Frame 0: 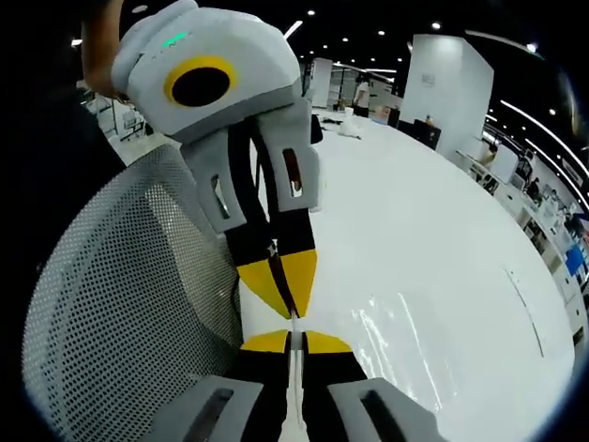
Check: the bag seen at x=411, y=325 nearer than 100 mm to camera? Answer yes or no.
no
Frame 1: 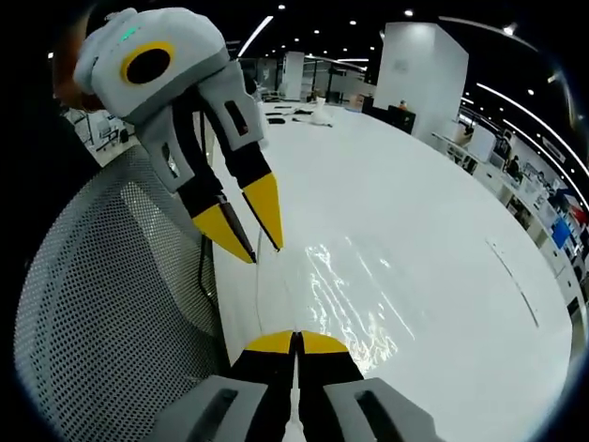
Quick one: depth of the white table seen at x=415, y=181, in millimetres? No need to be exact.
486 mm
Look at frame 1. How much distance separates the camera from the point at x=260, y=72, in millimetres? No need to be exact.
4557 mm
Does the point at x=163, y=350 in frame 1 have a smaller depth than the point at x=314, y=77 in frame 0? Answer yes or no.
yes
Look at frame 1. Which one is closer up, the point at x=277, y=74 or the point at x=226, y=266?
the point at x=226, y=266
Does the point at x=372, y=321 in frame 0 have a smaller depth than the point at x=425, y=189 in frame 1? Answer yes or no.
yes
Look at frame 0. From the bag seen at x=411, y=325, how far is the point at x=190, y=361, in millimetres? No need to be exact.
245 mm
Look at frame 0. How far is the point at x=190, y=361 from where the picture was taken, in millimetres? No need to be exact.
123 mm
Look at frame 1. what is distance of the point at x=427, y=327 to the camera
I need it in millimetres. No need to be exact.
177 mm
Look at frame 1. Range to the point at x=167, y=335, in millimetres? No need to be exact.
128 mm
